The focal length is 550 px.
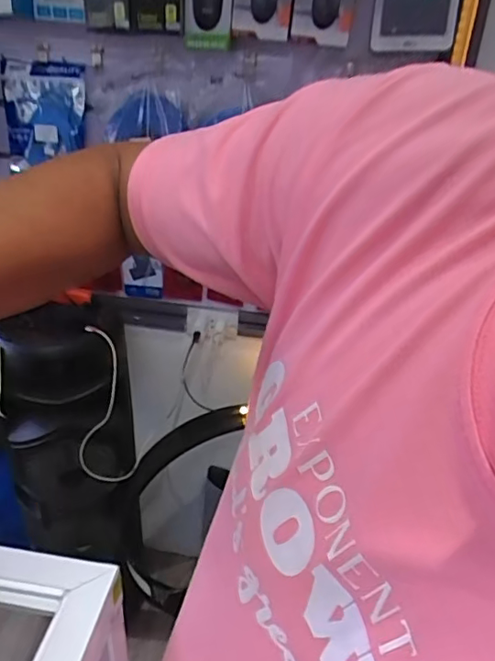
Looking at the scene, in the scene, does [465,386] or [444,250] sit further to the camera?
[444,250]

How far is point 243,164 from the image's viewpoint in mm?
316

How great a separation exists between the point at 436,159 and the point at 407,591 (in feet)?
0.567

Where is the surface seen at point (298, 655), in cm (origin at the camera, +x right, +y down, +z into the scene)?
(2.2, 14.3, 24.0)

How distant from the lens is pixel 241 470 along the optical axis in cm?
28.7

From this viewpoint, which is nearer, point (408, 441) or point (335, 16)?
point (408, 441)

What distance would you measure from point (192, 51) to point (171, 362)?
24.66 inches

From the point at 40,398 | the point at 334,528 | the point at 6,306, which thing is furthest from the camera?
the point at 40,398

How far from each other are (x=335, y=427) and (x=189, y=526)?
1.478m

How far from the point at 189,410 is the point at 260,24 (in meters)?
0.769

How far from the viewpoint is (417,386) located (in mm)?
214

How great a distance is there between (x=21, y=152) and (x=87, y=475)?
65.7 centimetres

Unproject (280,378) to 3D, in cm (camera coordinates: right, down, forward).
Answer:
(1.7, 2.5, 28.7)

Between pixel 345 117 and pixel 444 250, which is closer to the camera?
pixel 444 250

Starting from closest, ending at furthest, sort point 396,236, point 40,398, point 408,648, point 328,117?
point 408,648, point 396,236, point 328,117, point 40,398

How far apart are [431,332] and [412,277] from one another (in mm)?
31

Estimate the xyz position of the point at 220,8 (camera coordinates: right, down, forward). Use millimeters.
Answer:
(-46, -528, 922)

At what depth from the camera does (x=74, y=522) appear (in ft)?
3.790

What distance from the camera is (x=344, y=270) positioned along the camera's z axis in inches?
10.26

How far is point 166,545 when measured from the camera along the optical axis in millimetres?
1643

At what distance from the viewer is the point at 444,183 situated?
0.785ft

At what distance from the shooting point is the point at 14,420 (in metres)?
1.041

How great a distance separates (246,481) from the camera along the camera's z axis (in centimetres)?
27.9
